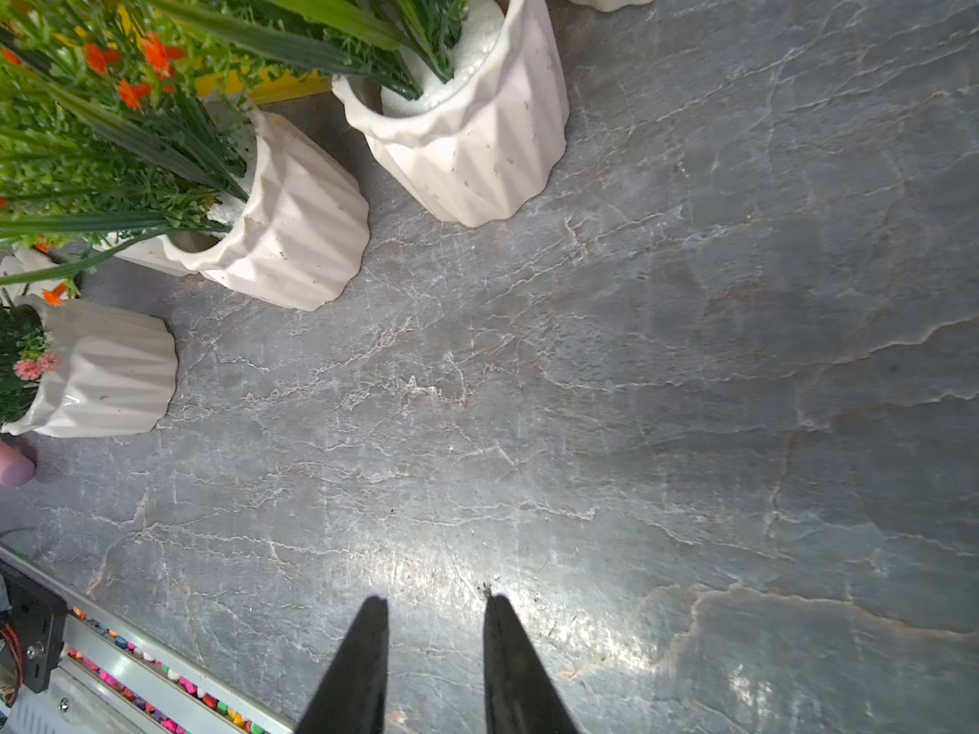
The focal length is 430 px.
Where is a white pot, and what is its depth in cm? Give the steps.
Location: (473, 154)
Opposite edges: (382, 165), (564, 83)
Size in the image = sqrt((564 - 382)^2 + (165 - 83)^2) = 200 px
Actual size ≈ 8.6 cm
Distance = focal length * actual size / size in the image = 430 * 8.6 / 200 = 18.5 cm
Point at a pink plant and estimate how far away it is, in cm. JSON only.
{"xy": [29, 369], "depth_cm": 23.1}
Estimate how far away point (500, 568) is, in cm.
21.4
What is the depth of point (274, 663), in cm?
26.6
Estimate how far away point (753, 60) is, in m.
0.188
